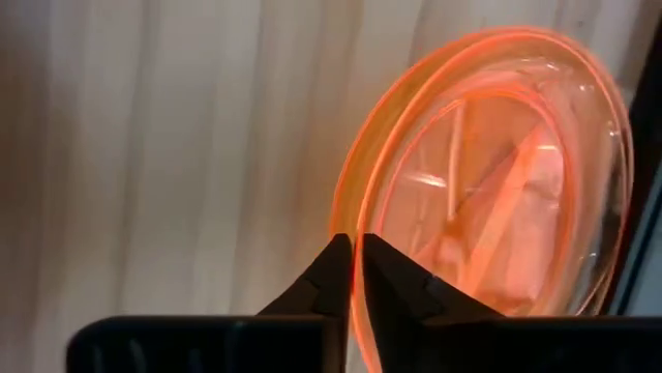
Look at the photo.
Query: sideways move needed to align with the translucent orange plate @ [486, 176]?
Result: 6.0 cm right
Query: Along the tool's pointing axis, how far past the tip is the translucent orange plate @ [486, 176]?
Result: 4.5 cm
